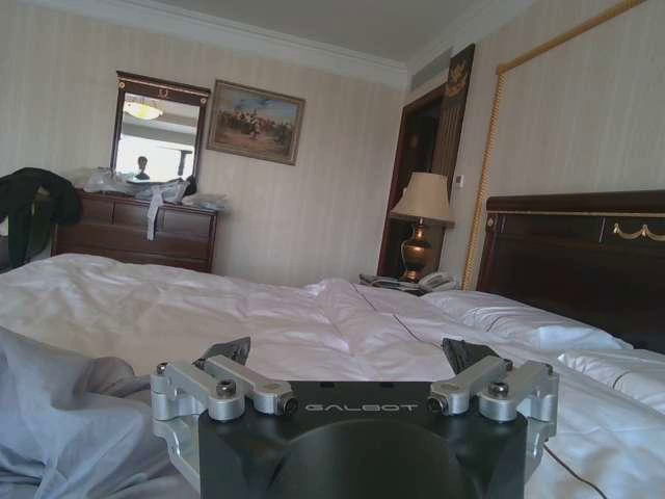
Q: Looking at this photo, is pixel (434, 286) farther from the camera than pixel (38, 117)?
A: No
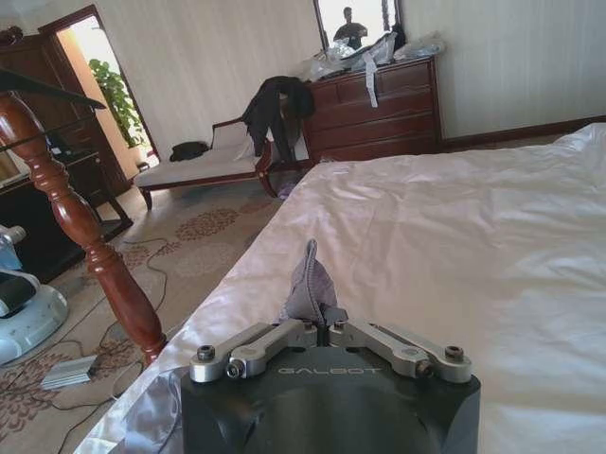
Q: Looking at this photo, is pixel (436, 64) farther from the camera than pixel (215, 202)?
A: No
